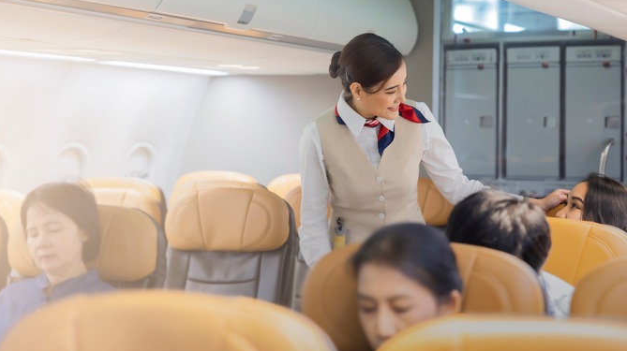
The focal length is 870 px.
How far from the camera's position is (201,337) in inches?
54.8

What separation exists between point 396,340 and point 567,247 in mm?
1939

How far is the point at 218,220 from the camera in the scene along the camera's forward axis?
471 centimetres

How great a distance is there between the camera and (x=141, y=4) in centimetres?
458

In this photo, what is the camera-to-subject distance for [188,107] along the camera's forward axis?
375 inches

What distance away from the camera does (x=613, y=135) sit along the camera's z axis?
8552mm

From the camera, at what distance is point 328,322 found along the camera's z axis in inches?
80.0

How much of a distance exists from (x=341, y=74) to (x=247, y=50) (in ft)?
10.9

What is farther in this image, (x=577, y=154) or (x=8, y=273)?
(x=577, y=154)

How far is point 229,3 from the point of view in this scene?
5.16 metres

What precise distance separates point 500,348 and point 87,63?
652 cm

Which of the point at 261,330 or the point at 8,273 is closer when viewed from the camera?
the point at 261,330

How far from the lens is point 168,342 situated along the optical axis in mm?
1407

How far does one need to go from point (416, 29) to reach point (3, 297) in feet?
18.3

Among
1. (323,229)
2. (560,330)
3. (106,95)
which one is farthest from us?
(106,95)

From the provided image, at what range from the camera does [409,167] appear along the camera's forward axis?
3459 mm

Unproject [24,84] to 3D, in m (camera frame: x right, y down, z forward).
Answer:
(-2.27, -0.71, 6.83)

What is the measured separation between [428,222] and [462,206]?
3.37 m

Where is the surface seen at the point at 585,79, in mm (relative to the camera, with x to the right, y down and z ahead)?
(2728, -969, 8702)

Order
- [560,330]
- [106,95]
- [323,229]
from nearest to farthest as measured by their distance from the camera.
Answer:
[560,330], [323,229], [106,95]

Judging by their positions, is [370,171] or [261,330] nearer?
[261,330]

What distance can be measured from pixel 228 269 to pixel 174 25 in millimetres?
1532

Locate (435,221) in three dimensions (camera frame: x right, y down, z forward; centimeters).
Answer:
(80, 30, 571)
